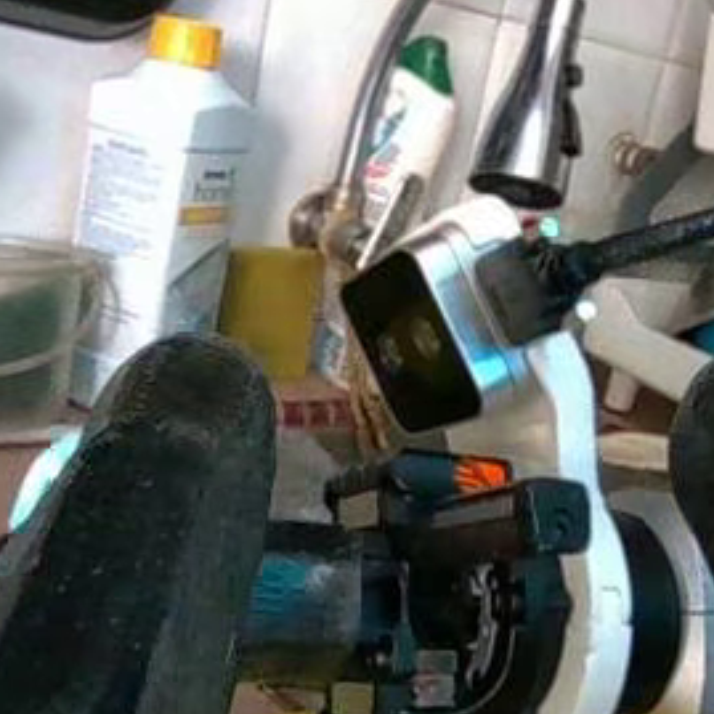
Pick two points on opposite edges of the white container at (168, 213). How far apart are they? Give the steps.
True size ≈ 8.3 cm
Endpoints: (82, 204), (229, 220)
Size in pixels = √((229 - 82)² + (220 - 204)²) = 148 px
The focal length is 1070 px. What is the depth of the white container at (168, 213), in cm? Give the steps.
Distance from the camera = focal length × true size / size in pixels = 1070 × 8.3 / 148 = 60.0 cm
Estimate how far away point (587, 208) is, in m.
0.91
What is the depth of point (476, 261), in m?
0.23
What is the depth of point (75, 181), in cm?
64.6
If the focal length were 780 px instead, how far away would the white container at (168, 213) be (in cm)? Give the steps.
Distance from the camera = focal length × true size / size in pixels = 780 × 8.3 / 148 = 43.7 cm
